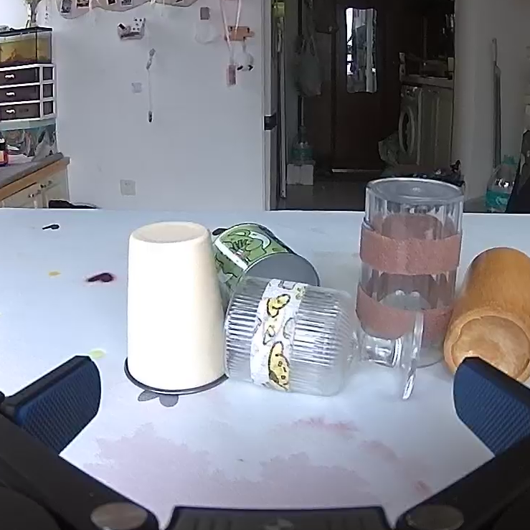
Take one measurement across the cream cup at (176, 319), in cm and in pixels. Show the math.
Physical size ~ 11.7 cm
Opposite edges: (176, 221), (176, 394)
Apparent size = 394 - 221 = 173 px
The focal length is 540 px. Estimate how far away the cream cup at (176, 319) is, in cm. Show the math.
Distance from the camera = focal length * physical size / apparent size = 540 * 11.7 / 173 = 36.5 cm
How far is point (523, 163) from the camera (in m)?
2.05
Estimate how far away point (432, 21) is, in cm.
392.2
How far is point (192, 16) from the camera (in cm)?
244.0
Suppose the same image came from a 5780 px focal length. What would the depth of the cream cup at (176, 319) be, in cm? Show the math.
Distance from the camera = focal length * physical size / apparent size = 5780 * 11.7 / 173 = 390.9 cm
